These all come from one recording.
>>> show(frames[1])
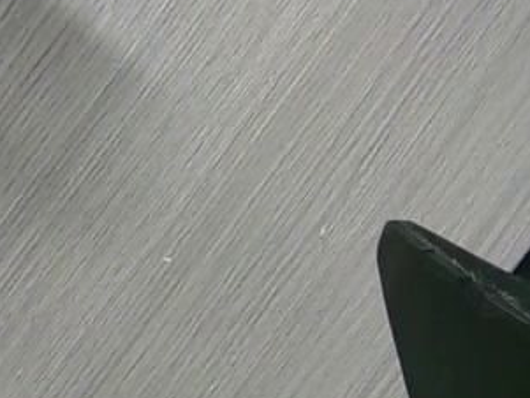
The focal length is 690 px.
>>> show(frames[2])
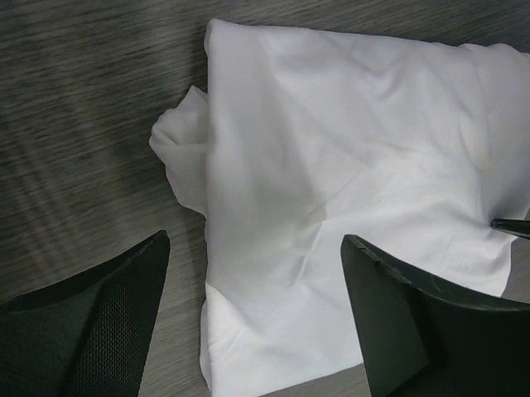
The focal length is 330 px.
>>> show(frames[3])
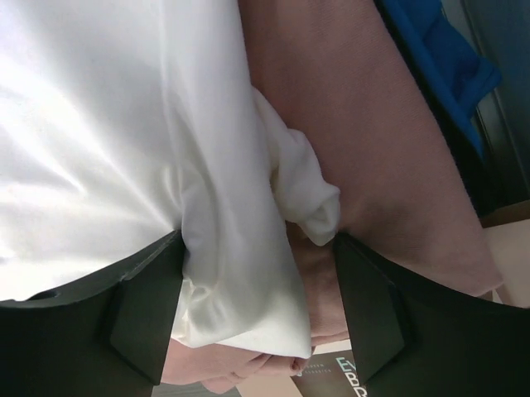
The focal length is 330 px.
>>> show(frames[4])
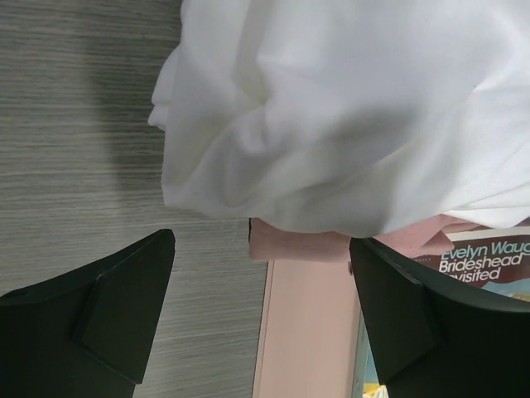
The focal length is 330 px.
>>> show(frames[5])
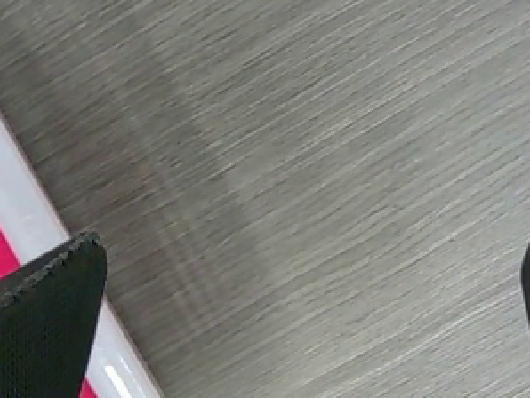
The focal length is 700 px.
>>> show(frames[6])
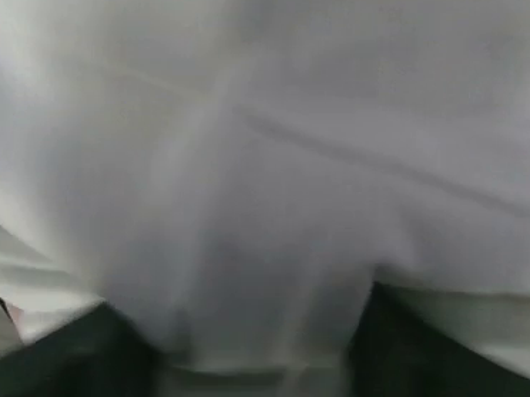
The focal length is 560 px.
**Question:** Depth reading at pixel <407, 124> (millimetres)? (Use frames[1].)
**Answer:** 294

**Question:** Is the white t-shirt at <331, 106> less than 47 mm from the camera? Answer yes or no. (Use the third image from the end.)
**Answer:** No.

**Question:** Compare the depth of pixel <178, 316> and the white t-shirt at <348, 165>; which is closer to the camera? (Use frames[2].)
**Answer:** white t-shirt at <348, 165>

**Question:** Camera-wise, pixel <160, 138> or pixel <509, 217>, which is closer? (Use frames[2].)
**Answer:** pixel <160, 138>

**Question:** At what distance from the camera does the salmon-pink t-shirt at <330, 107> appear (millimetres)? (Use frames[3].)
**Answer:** 112

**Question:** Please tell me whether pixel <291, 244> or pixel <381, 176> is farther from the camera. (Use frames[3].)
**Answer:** pixel <291, 244>

